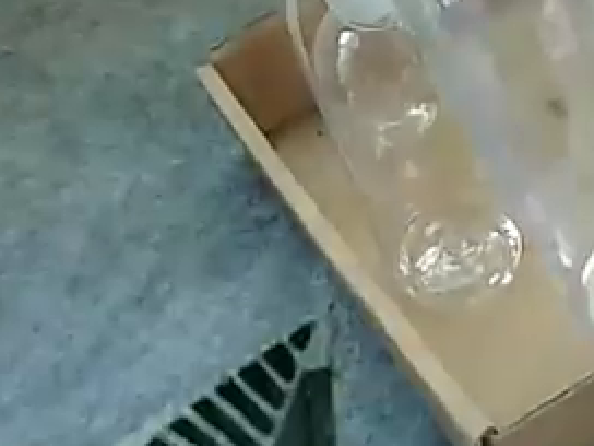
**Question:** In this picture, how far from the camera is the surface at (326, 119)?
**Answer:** From the viewpoint of this photo, the surface at (326, 119) is 22.9 centimeters away.

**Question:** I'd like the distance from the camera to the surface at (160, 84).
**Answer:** Measured from the camera, the surface at (160, 84) is 35.9 centimeters away.

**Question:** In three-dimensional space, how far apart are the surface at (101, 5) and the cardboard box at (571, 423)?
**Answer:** The segment joining the surface at (101, 5) and the cardboard box at (571, 423) has a length of 26.6 centimeters.

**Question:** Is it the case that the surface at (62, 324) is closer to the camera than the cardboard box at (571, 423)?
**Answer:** no

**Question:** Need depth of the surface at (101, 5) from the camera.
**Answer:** The depth at the surface at (101, 5) is 39.8 centimeters.

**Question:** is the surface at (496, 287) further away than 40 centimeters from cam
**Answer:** no

